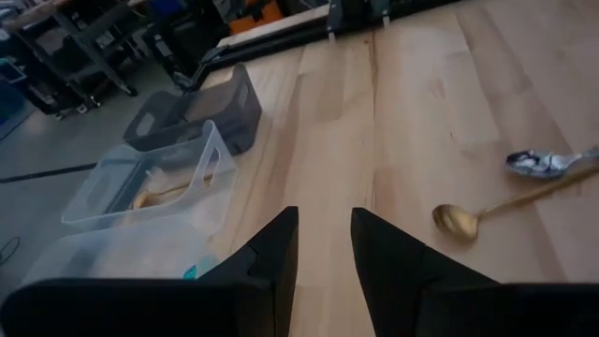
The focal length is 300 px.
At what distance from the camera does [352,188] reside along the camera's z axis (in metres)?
0.345

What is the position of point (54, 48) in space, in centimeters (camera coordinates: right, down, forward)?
(-259.8, -129.7, 315.8)

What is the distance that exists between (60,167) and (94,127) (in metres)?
0.536

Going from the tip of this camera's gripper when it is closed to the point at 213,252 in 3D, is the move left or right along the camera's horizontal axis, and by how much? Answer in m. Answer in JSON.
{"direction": "left", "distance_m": 0.112}

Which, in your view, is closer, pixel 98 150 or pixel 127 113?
pixel 98 150

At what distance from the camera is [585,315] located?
3.6 cm

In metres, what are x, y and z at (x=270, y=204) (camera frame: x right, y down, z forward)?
(-0.037, 0.040, 0.371)

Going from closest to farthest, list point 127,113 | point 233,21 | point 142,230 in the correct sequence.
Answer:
point 142,230 < point 233,21 < point 127,113

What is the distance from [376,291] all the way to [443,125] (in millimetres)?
329

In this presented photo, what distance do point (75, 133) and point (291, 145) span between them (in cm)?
363.8

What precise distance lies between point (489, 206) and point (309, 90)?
33.4 centimetres

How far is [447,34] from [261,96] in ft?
1.080

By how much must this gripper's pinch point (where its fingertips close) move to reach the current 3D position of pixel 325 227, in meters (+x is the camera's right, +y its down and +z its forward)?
(0.015, 0.041, 0.213)

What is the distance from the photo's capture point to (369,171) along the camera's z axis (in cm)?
35.2

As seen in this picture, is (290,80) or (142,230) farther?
(290,80)

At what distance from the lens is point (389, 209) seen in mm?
310

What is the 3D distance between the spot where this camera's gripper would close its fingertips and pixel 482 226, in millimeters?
220

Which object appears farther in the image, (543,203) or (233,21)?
(233,21)

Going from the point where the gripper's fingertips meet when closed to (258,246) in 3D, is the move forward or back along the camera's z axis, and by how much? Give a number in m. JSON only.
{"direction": "back", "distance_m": 0.037}

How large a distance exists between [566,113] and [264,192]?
34.4cm

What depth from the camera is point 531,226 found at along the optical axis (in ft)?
0.829

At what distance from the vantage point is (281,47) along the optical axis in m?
0.657

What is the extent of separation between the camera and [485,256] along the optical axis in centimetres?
24.9

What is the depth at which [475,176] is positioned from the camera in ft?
0.989

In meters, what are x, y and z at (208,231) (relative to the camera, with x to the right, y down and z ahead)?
(-0.116, 0.075, 0.376)

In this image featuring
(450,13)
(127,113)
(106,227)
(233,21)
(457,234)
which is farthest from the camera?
(127,113)

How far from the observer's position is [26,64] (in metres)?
3.047
